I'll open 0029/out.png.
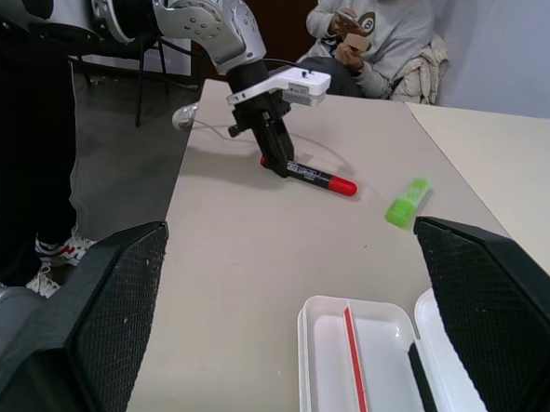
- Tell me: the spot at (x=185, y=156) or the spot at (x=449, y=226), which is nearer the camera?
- the spot at (x=449, y=226)
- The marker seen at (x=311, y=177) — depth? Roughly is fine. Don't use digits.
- forty-six centimetres
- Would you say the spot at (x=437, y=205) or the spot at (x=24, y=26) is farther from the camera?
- the spot at (x=437, y=205)
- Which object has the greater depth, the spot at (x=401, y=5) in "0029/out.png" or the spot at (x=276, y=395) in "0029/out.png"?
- the spot at (x=401, y=5) in "0029/out.png"
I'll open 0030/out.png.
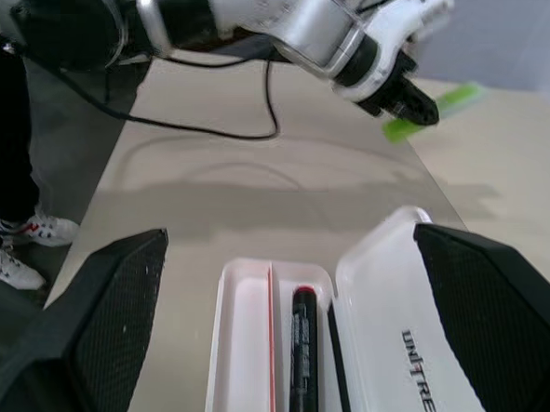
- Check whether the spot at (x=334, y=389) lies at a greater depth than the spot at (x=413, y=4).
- no
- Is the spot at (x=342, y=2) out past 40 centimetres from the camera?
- no
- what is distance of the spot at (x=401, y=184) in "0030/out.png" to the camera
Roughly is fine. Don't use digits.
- forty-seven centimetres
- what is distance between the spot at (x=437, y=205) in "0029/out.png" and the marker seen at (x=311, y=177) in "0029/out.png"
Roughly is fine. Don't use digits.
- seventeen centimetres
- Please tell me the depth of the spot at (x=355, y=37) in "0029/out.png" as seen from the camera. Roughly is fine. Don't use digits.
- one hundred one centimetres
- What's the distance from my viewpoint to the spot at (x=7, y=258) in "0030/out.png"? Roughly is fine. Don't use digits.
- eighty-nine centimetres
